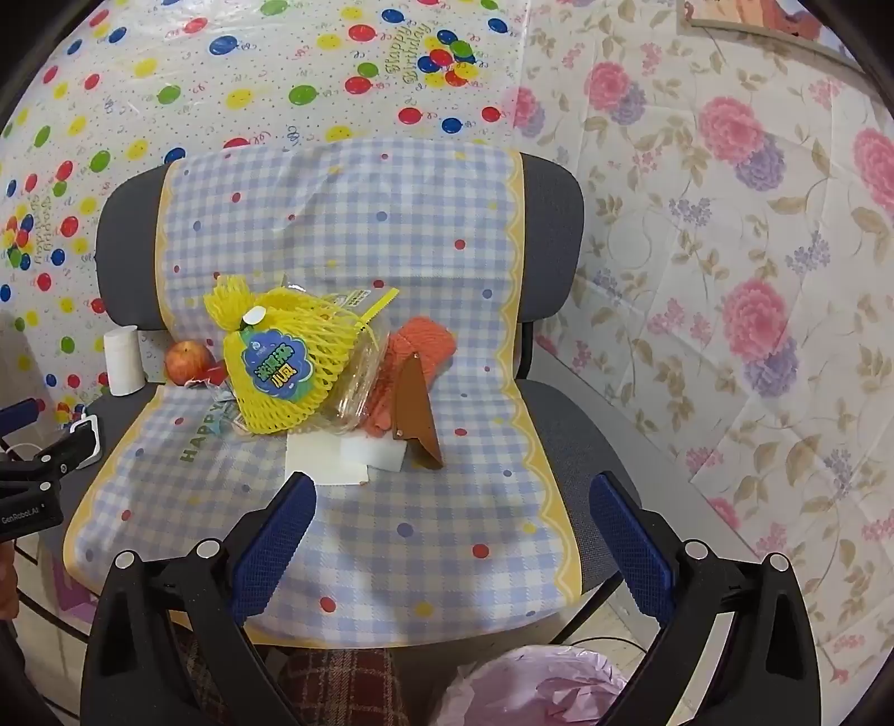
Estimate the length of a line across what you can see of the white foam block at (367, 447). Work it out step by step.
True span ~ 6.9 cm
Edge pixels: (340, 441), (404, 455)
Span in pixels = sqrt((404 - 340)**2 + (455 - 441)**2) = 66 px
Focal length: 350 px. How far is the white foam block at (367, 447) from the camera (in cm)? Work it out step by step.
Depth = focal length * true span / span in pixels = 350 * 6.9 / 66 = 36.6 cm
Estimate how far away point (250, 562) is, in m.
0.064
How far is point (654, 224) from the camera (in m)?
0.437
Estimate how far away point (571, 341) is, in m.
0.665
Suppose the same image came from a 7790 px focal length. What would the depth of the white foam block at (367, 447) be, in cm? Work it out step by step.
Depth = focal length * true span / span in pixels = 7790 * 6.9 / 66 = 814.4 cm
